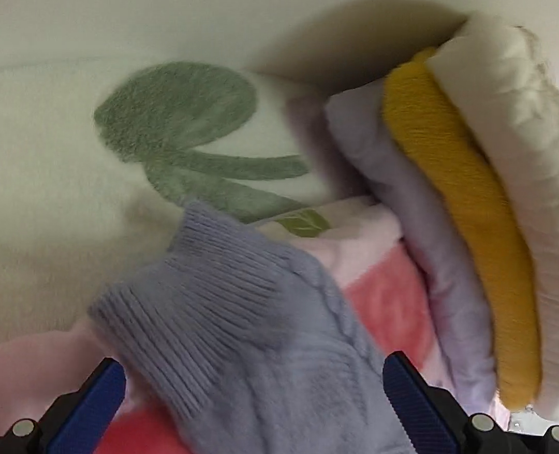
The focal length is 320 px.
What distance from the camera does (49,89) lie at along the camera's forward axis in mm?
142

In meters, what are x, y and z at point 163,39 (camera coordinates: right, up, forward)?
(-0.078, 0.138, 0.188)

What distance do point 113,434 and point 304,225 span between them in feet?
0.52

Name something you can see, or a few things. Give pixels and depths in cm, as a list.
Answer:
- sleeve (261, 365): 12.7 cm

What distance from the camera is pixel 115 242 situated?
0.14m

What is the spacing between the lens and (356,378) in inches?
6.54

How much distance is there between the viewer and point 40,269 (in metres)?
0.11

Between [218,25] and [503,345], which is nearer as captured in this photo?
[218,25]

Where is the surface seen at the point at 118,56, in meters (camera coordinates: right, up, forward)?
(-0.108, 0.125, 0.181)

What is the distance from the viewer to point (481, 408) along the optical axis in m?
0.36

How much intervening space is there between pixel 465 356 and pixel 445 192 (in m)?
0.22

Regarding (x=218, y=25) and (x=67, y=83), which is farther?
(x=218, y=25)

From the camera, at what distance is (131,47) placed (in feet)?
0.59

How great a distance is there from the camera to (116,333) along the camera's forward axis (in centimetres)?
10.4

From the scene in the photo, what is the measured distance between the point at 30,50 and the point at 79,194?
107 mm

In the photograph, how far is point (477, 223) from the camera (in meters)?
0.25

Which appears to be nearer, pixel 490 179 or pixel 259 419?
pixel 259 419

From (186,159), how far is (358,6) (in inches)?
7.37
